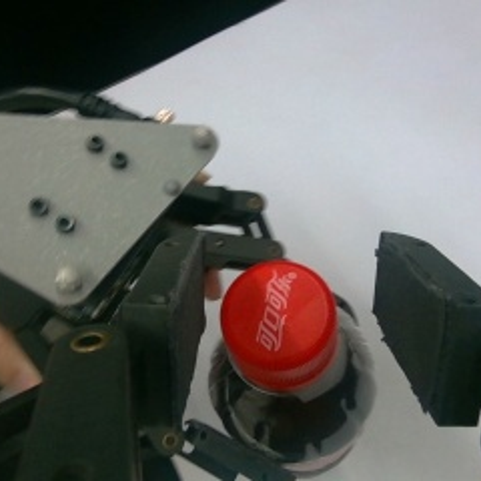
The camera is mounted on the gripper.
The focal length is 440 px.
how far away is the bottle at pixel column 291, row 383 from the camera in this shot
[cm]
The depth is 11.7 cm.
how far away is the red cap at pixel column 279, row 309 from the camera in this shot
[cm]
The depth is 11.5 cm.
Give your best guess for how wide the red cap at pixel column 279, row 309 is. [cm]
I'd say 3.0 cm.
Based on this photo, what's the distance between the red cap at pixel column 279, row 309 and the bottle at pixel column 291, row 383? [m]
I get 0.020 m.
